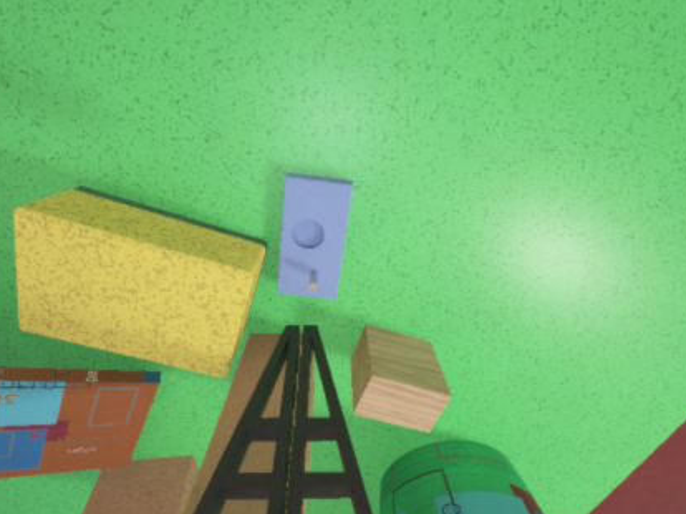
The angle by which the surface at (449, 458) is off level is 82 deg.
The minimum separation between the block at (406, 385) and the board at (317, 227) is 3.1 centimeters.
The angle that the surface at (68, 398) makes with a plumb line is 68 deg.
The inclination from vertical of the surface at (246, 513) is 0 deg.
